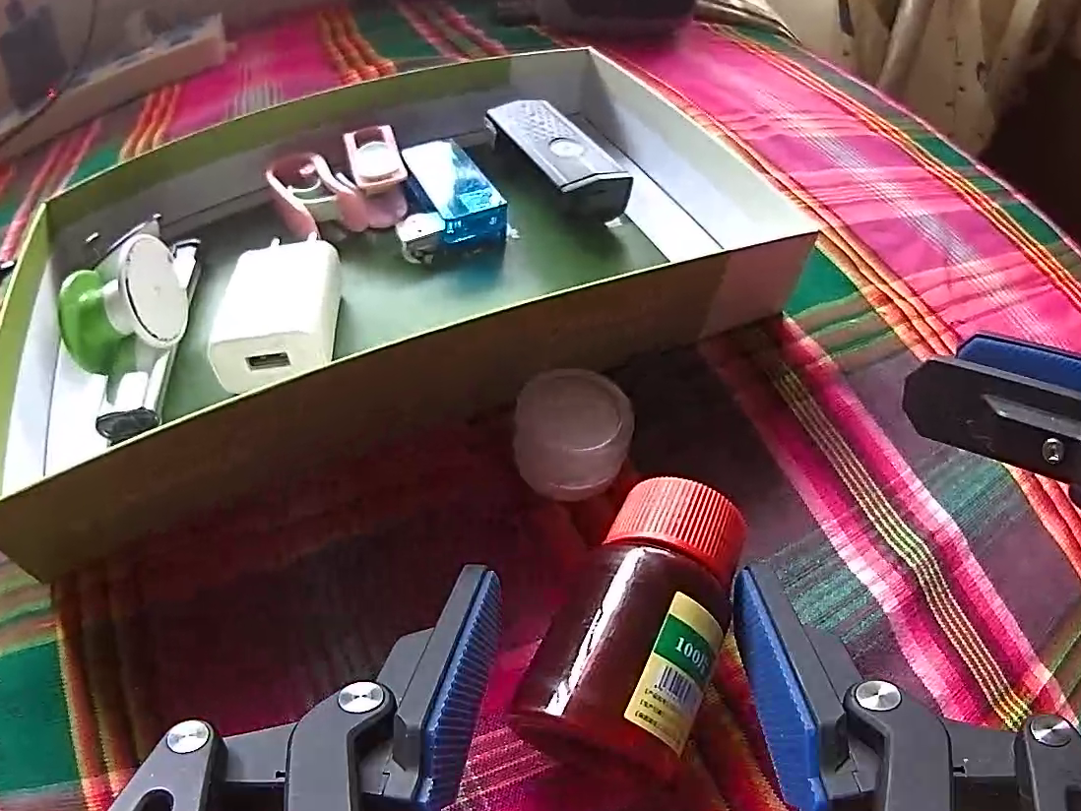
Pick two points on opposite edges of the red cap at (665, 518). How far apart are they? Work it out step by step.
True size ≈ 2.5 cm
Edges: (622, 503), (743, 545)
Apparent size = sqrt((743 - 622)^2 + (545 - 503)^2) = 128 px
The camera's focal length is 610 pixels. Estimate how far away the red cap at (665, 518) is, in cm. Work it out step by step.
Distance from the camera = focal length * true size / apparent size = 610 * 2.5 / 128 = 11.9 cm
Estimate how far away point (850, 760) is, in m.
0.068
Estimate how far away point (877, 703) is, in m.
0.074
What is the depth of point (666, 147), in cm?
21.5
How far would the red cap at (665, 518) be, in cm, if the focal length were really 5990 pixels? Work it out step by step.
Distance from the camera = focal length * true size / apparent size = 5990 * 2.5 / 128 = 117.0 cm
